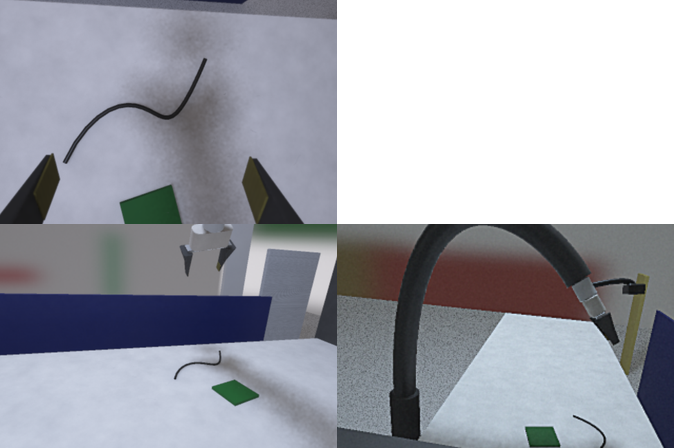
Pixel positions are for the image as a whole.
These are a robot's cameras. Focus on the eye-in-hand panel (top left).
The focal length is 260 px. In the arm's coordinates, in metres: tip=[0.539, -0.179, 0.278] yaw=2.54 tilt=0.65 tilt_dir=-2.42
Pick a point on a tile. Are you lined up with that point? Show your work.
Tile: pixel (152, 212)
Going straight down, the gripper lands at: (118, 120)
Offset right in the image ≈ 0.054 m
Offset up in the image ≈ -0.130 m
Image right, in the arm's axes = (cos(yaw), sin(yaw)) = (cos(2.54), sin(2.54)) = (-0.824, 0.566)
Image up, in the arm's axes = (-sin(yaw), cos(yaw)) = (-0.566, -0.824)
Move = offset right × image right + offset up × image up = 0.054 × (-0.824, 0.566) + (-0.130) × (-0.566, -0.824) = (0.029, 0.138) m
Goal = tip + move = (0.539, -0.179) + (0.029, 0.138) = (0.568, -0.041) m
Distance to move = √(0.029² + 0.138²) = 0.141 m
Lined up (within 0.02 m)? 0.141 ≥ 0.02, so no
